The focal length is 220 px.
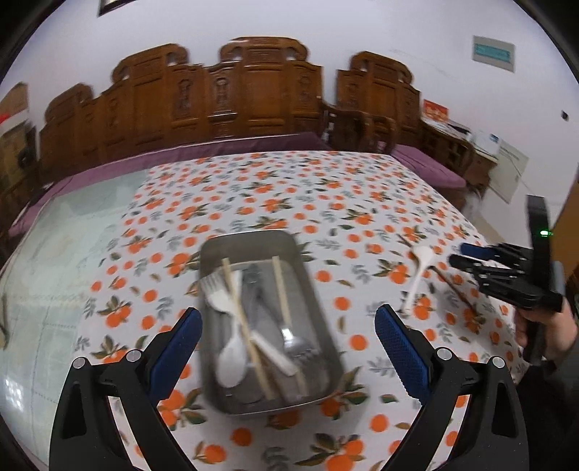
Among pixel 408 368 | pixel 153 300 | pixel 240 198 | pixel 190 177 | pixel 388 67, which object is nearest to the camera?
pixel 408 368

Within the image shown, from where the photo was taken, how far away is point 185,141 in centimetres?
108.0

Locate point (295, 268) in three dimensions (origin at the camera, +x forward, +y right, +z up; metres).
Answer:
(0.301, 0.008, -0.029)

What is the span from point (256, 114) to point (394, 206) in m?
1.018

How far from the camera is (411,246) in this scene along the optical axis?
0.365 m

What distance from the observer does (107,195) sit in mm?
463

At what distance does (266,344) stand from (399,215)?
383mm

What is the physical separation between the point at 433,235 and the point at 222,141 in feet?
3.545

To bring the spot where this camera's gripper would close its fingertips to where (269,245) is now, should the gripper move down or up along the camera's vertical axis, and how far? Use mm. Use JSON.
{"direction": "up", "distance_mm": 36}

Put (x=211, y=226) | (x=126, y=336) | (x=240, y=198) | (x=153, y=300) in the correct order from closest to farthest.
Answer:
(x=126, y=336) → (x=153, y=300) → (x=211, y=226) → (x=240, y=198)

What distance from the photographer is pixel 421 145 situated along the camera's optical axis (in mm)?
1326

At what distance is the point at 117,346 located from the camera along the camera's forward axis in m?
0.196

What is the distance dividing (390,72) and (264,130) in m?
1.004

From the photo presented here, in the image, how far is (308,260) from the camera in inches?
12.91

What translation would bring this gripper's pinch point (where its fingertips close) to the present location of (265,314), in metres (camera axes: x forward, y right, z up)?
(0.126, -0.027, -0.046)

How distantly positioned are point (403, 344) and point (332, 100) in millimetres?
1504

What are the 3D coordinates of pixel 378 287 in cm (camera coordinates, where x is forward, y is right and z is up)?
(29.6, 12.7, -5.8)

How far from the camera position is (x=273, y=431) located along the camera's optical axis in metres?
0.158

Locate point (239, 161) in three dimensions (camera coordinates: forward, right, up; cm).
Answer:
(59.6, -14.1, 24.5)

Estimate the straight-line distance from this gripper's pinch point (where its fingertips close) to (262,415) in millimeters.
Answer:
122

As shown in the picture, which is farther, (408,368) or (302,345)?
(302,345)

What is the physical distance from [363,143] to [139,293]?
86.7 cm

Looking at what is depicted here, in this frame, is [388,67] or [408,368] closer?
[408,368]

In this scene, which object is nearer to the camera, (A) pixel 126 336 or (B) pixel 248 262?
(A) pixel 126 336

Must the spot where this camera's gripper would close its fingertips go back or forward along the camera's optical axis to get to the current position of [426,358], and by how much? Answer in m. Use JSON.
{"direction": "back", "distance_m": 0.066}

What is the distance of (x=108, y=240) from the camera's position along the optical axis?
0.334 m

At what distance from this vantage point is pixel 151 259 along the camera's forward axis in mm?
306
